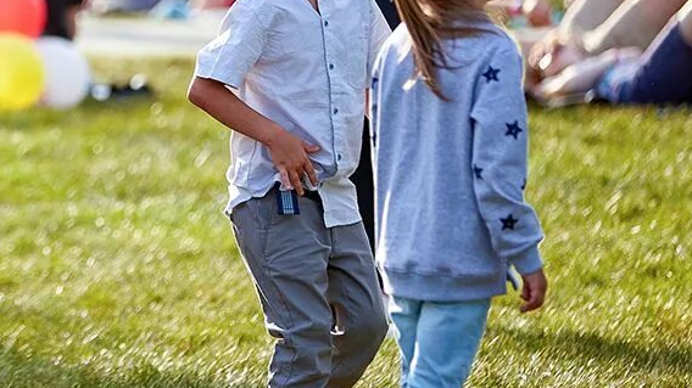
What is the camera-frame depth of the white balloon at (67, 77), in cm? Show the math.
Opposite edges: (63, 39), (63, 109)
True span across the view ≈ 33.9 cm
Span in pixels = 109 - 39 = 70 px
Focal length ≈ 4300 px
Depth = focal length * true span / span in pixels = 4300 * 33.9 / 70 = 2082.4 cm
